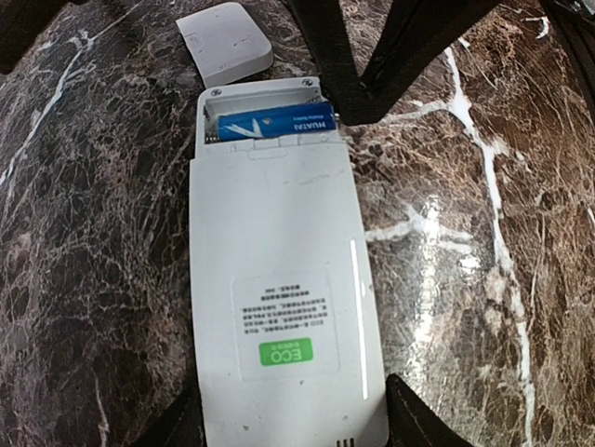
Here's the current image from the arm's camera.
the blue battery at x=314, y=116 z-depth - 4.2 inches
TCP lateral offset to the blue battery - right by 0.2 inches
gripper-frame vertical shift to the blue battery - up by 3.1 inches
